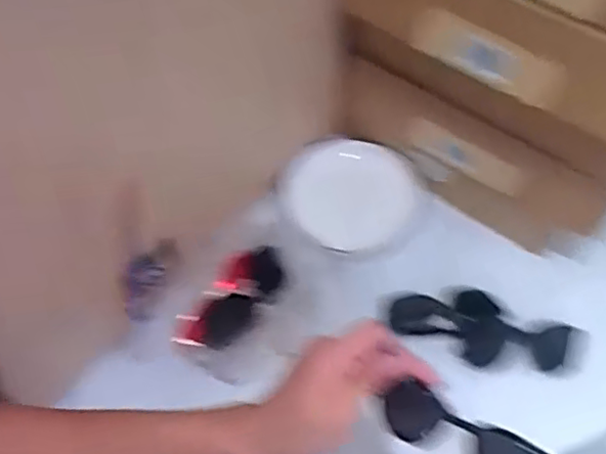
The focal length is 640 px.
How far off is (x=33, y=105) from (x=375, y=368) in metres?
0.37

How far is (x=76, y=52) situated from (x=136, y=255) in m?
0.27

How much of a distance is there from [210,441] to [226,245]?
0.984 ft

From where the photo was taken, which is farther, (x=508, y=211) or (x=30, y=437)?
(x=508, y=211)

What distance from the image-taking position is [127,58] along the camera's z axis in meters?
0.53

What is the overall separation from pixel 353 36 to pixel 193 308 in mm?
348

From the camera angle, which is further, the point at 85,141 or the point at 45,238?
the point at 45,238

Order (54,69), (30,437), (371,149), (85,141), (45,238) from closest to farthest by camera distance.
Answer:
1. (30,437)
2. (54,69)
3. (85,141)
4. (45,238)
5. (371,149)

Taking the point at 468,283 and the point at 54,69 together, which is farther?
the point at 468,283

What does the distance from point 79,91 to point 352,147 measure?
1.270 feet

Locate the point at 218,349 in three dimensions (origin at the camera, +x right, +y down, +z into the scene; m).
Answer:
(-0.090, 0.132, 0.695)

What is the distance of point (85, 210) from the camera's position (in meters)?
0.68

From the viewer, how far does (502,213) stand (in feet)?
2.49

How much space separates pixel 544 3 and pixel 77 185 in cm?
47.4

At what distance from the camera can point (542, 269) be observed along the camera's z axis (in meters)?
0.76

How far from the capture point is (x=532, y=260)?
2.521 ft

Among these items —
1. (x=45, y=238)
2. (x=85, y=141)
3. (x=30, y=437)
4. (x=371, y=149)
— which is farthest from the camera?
(x=371, y=149)

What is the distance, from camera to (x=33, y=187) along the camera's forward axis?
25.46 inches

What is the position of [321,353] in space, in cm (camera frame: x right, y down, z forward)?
(1.3, 8.9, 44.9)

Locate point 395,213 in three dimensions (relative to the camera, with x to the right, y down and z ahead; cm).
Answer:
(11.5, -1.7, 79.0)

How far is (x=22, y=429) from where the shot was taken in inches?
17.62

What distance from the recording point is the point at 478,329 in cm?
72.8

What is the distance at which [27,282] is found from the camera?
725mm
